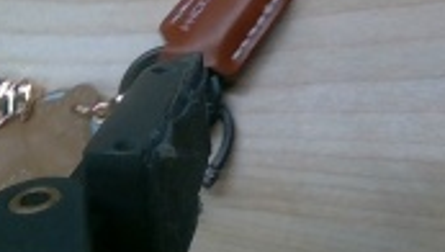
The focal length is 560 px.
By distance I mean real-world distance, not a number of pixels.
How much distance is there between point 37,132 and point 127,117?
0.087 metres

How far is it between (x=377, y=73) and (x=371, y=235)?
4.1 centimetres

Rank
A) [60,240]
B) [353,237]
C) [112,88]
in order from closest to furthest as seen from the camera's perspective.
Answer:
[60,240], [353,237], [112,88]

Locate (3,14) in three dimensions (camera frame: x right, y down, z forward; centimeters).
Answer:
(-6.4, -3.3, 17.2)

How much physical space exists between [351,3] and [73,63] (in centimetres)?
8.0

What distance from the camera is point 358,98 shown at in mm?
143

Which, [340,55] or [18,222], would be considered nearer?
[18,222]

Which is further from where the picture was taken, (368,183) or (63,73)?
(63,73)

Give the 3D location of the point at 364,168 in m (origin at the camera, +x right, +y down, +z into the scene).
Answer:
(0.036, 0.011, 0.139)

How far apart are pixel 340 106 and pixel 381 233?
0.033m

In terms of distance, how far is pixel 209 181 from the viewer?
0.145 m

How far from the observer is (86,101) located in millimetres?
159

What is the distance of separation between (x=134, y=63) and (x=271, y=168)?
48 millimetres

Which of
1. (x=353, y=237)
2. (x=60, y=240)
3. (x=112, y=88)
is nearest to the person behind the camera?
(x=60, y=240)

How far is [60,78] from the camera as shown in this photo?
0.163 m

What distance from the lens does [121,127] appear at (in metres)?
0.078

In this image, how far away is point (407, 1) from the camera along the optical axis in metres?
0.146

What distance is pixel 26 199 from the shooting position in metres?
0.074

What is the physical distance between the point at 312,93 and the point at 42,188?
0.283 feet

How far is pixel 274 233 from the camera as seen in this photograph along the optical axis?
140mm

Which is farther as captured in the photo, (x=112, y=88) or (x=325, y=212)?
(x=112, y=88)

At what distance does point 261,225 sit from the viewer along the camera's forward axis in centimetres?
14.1

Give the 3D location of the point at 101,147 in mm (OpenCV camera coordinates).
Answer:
(-15, 2, 73)
